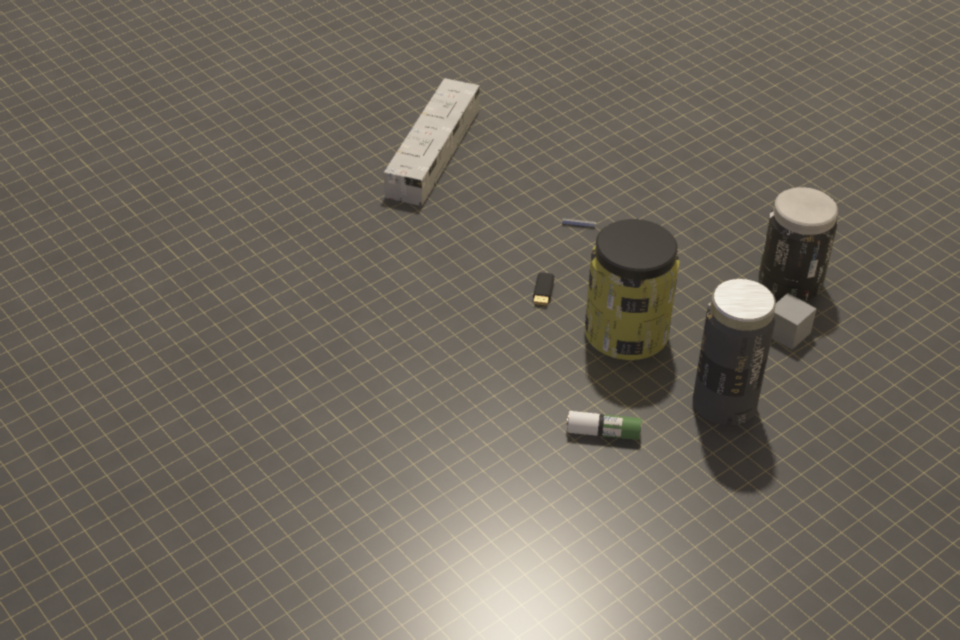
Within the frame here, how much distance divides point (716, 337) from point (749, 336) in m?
0.032

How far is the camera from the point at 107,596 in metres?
1.262

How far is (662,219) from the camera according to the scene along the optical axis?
1.660 m

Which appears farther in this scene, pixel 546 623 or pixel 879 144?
pixel 879 144

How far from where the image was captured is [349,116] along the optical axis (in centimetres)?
179.9

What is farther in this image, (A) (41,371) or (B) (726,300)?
(A) (41,371)

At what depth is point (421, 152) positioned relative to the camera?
5.523 feet

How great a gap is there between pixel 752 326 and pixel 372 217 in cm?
50.7

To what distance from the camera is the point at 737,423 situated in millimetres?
1416

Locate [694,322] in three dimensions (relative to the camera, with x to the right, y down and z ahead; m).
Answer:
(0.226, 0.003, 1.533)

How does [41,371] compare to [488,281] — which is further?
[488,281]

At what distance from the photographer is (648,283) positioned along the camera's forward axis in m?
1.416

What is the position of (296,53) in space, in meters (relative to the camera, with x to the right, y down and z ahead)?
(-0.240, -0.348, 1.903)

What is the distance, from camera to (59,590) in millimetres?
1266

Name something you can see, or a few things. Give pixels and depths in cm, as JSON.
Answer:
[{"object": "block", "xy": [792, 321], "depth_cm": 148.5}]

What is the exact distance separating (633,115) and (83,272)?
2.274 ft

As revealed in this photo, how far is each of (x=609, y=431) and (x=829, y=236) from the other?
32.2cm

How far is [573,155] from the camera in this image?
174.7cm
